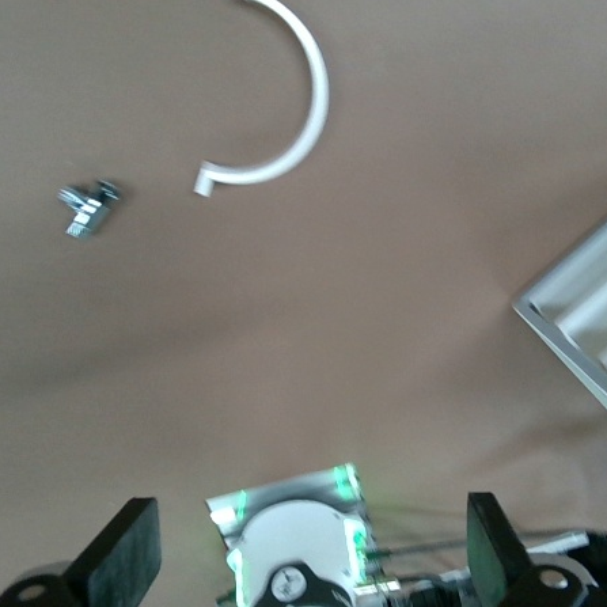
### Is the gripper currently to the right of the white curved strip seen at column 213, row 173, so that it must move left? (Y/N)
Y.

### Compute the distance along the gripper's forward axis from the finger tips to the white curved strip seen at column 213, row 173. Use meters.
0.328

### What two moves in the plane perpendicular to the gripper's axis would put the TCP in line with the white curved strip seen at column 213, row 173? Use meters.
left by 0.113 and up by 0.157

